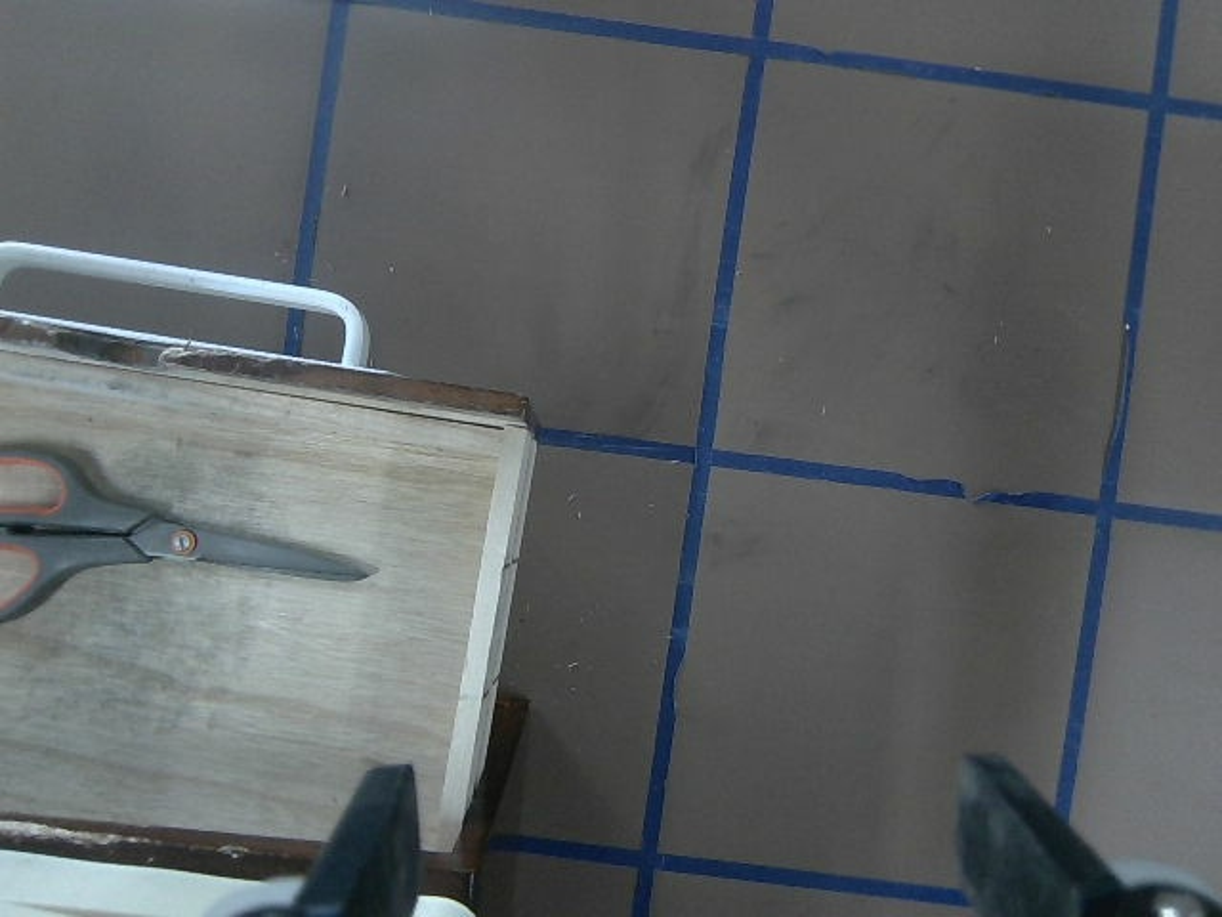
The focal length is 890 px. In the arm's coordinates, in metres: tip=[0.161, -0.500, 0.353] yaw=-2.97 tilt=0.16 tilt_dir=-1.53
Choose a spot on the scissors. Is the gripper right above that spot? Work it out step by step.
Scissors: at (62, 530)
Going straight down, the gripper lands at: (630, 590)
Error right in the image ~ -0.254 m
Error up in the image ~ 0.044 m
Image right, in the arm's axes = (cos(yaw), sin(yaw)) = (cos(-2.97), sin(-2.97)) = (-0.985, -0.171)
Image up, in the arm's axes = (-sin(yaw), cos(yaw)) = (0.171, -0.985)
Move = error right * image right + error up * image up = -0.254 * (-0.985, -0.171) + 0.044 * (0.171, -0.985) = (0.258, 0.000) m
Goal = tip + move = (0.161, -0.500) + (0.258, 0.000) = (0.419, -0.500) m
Length of the move = sqrt(0.258**2 + 0.000**2) = 0.258 m
Lined up (within 0.02 m)? 0.258 >= 0.02, so no
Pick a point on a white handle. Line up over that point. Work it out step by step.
White handle: at (14, 253)
Going straight down, the gripper lands at: (630, 590)
Error right in the image ~ -0.262 m
Error up in the image ~ 0.162 m
Image right, in the arm's axes = (cos(yaw), sin(yaw)) = (cos(-2.97), sin(-2.97)) = (-0.985, -0.171)
Image up, in the arm's axes = (-sin(yaw), cos(yaw)) = (0.171, -0.985)
Move = error right * image right + error up * image up = -0.262 * (-0.985, -0.171) + 0.162 * (0.171, -0.985) = (0.286, -0.115) m
Goal = tip + move = (0.161, -0.500) + (0.286, -0.115) = (0.447, -0.615) m
Length of the move = sqrt(0.286**2 + (-0.115)**2) = 0.308 m
Lined up to begin with (within 0.02 m)? 0.308 >= 0.02, so no
